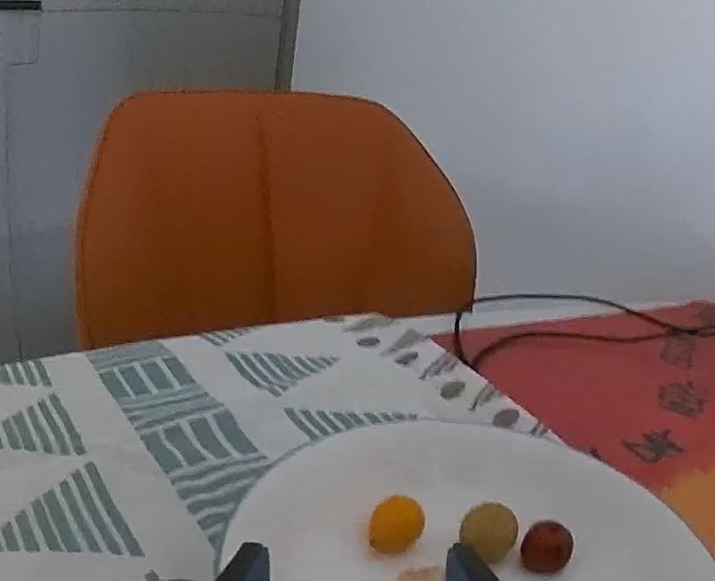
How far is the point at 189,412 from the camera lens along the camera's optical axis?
14.35 inches

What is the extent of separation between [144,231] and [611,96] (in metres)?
0.673

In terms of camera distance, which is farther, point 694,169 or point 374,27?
point 374,27

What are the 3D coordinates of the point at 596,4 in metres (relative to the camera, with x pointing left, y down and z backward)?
(-0.352, -0.444, -0.889)

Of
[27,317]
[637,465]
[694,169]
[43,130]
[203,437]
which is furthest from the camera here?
[27,317]

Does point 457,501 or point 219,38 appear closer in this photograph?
point 457,501

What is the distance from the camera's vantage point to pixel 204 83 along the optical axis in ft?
5.164

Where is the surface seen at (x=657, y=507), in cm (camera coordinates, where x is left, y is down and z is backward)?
(-14.1, 9.7, -27.3)

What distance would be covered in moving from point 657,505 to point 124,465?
0.262m

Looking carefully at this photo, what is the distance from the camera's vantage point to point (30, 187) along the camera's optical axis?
142.1cm

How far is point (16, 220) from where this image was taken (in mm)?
1424

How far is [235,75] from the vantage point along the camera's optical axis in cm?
161.2

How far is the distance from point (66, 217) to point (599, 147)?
1198 millimetres

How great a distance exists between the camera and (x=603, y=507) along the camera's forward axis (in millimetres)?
284

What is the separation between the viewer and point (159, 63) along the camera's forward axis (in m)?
1.495

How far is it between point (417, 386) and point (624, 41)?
70.1cm

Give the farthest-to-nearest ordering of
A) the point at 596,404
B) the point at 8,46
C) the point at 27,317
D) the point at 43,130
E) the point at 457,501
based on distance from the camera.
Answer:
1. the point at 27,317
2. the point at 43,130
3. the point at 8,46
4. the point at 596,404
5. the point at 457,501

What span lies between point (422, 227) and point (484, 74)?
468 mm

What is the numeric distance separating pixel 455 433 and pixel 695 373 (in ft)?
1.092

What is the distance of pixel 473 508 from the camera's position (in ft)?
0.914

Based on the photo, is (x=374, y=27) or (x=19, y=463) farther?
(x=374, y=27)

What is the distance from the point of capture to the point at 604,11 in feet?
2.876

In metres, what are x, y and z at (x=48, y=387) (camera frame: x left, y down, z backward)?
(0.192, 0.055, -0.375)
